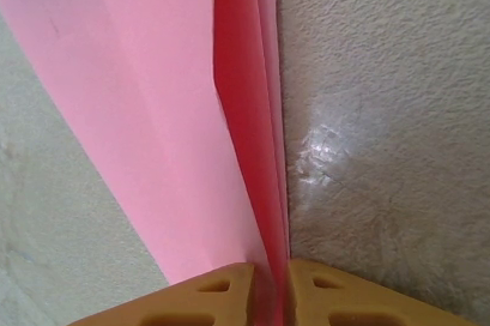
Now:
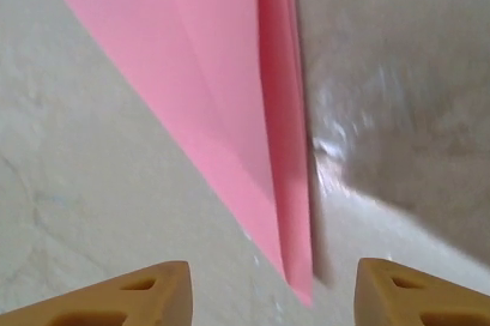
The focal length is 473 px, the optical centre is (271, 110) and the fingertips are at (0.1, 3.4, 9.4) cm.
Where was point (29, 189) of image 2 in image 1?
[2, 238]
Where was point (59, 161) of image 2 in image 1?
[29, 219]
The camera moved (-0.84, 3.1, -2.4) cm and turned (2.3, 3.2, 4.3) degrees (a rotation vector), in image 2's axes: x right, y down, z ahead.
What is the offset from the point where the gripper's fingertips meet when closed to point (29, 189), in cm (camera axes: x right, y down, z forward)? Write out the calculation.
Match in image 1: (2, 238)
Lens distortion: small
With the camera's turn undone = (2, 238) rotated by (-2.3, -3.2, -4.3) degrees = (-26, 285)
Parallax in y = 285 - 189 = 96 px
Pixels from centre = 285 - 110 = 175 px
Depth = (focal length * move down - pixels from centre * move ahead) / parallax = (473 * 3.1 - 175 * (-2.4)) / 96 = (1466.3 - (-420)) / 96 = 1886.3 / 96 = 19.6 cm
Right of the camera = (x - centre x) * depth / focal length = (29 - 271) * 19.6 / 473 = -10.0 cm
Down from the camera = (y - centre y) * depth / focal length = (189 - 110) * 19.6 / 473 = 3.3 cm
From the fingertips = (right, down, depth) - fingertips = (-10.0, 3.3, 19.6) - (0.1, 3.4, 9.4) = (-10.1, -0.1, 10.2) cm
Between the fingers? no
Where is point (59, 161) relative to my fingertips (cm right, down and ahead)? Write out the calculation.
Match in image 1: (29, 219)
Lens distortion: small
With the camera's turn undone = (29, 219) rotated by (-2.3, -3.2, -4.3) degrees = (2, 263)
Parallax in y = 263 - 161 = 102 px
Pixels from centre = 263 - 110 = 153 px
Depth = (focal length * move down - pixels from centre * move ahead) / parallax = (473 * 3.1 - 153 * (-2.4)) / 102 = (1466.3 - (-367.2)) / 102 = 1833.5 / 102 = 18.0 cm
Right of the camera = (x - centre x) * depth / focal length = (59 - 271) * 18.0 / 473 = -8.1 cm
Down from the camera = (y - centre y) * depth / focal length = (161 - 110) * 18.0 / 473 = 1.9 cm
From the fingertips = (right, down, depth) - fingertips = (-8.1, 1.9, 18.0) - (0.1, 3.4, 9.4) = (-8.2, -1.5, 8.6) cm
Between the fingers? no
